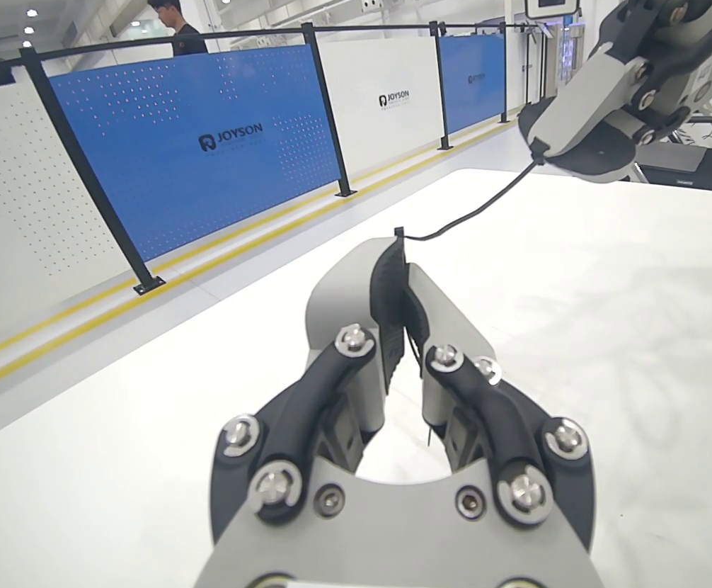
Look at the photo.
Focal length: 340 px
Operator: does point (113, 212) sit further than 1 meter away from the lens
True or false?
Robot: True
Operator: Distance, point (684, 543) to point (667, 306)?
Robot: I'd say 0.2 meters.
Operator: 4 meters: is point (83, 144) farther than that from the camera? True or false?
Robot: False
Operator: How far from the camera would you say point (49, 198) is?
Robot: I'd say 1.6 meters.
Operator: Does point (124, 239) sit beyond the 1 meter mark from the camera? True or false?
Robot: True
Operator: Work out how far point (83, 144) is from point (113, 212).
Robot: Estimated: 0.3 meters.
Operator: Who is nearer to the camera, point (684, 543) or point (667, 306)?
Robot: Point (684, 543), by the look of it.
